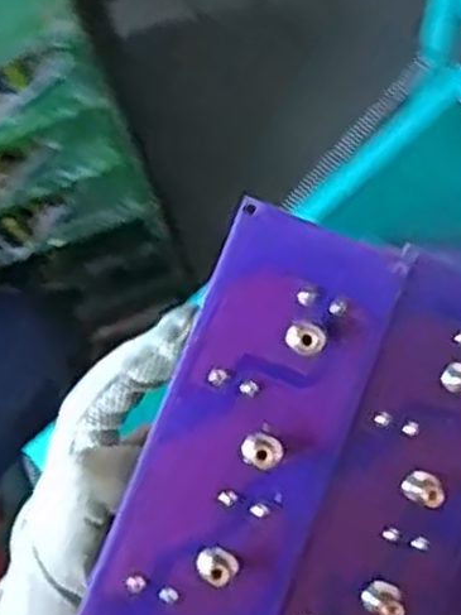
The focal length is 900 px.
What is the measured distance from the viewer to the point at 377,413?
0.276m

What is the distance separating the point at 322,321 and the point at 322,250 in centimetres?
2.1

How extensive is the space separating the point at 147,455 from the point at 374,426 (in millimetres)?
68

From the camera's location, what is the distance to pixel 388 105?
87.8cm

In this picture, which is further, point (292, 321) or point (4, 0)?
point (4, 0)

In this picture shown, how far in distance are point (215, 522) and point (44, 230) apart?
30.78 inches

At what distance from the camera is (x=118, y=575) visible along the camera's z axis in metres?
0.274

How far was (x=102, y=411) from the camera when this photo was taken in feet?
0.992

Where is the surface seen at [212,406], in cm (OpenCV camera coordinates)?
(-0.5, 2.9, 27.3)

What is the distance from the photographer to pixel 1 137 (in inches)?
31.33

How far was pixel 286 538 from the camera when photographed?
0.899 feet

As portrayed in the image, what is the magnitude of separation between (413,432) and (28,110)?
0.603 meters

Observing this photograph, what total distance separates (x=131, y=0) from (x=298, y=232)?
5.169ft

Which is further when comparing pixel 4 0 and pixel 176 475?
pixel 4 0

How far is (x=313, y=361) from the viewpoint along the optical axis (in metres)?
0.273

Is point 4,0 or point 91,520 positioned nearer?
point 91,520

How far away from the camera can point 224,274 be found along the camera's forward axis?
0.890ft

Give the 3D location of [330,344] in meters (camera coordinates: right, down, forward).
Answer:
(0.030, 0.011, 0.272)

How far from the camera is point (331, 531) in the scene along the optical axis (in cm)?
27.9

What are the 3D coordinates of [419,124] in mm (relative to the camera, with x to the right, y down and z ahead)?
(187, -180, 869)

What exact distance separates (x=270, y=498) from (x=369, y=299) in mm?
65
